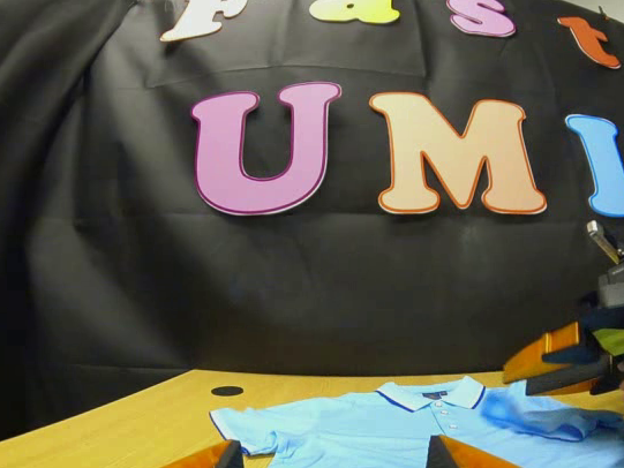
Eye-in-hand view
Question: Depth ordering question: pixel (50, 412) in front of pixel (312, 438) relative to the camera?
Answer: No.

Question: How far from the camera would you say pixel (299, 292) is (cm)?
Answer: 66.2 centimetres.

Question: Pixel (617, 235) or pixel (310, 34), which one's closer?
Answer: Pixel (617, 235).

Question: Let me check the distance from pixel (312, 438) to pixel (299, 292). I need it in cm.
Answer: 36.3 centimetres.

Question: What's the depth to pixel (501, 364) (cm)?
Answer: 58.6 centimetres.

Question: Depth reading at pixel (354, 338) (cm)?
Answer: 63.6 centimetres.

